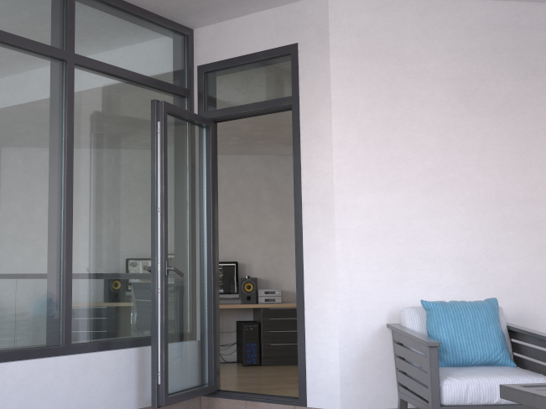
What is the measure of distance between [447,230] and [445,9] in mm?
1553

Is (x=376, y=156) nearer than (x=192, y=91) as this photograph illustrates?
Yes

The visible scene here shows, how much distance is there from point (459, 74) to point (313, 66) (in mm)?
1025

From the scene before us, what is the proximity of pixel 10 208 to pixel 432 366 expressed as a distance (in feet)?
8.35

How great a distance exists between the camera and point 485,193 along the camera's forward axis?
17.2 feet

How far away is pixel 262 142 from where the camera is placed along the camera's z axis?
29.5 feet

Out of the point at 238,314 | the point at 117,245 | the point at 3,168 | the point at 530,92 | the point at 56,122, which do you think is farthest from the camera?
the point at 238,314

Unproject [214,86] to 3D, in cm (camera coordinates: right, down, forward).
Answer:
(-45, -90, 566)

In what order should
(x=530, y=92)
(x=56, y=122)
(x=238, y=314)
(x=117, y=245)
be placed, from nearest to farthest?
(x=56, y=122) < (x=117, y=245) < (x=530, y=92) < (x=238, y=314)

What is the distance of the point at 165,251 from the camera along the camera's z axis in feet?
15.9

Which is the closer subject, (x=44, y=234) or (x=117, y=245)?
(x=44, y=234)

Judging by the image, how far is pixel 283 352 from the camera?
9.12 meters

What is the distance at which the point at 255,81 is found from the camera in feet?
17.9

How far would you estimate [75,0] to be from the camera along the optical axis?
477cm

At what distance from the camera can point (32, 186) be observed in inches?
172

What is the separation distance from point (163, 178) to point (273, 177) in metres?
5.11

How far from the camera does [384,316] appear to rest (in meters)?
4.99

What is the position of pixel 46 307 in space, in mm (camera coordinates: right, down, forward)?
(-1362, 619, 4397)

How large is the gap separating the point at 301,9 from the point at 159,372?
267 centimetres

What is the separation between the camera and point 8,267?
419 centimetres

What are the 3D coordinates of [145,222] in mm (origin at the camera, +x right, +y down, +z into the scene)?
(-898, 127, 5194)

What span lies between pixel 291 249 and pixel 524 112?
16.2 feet
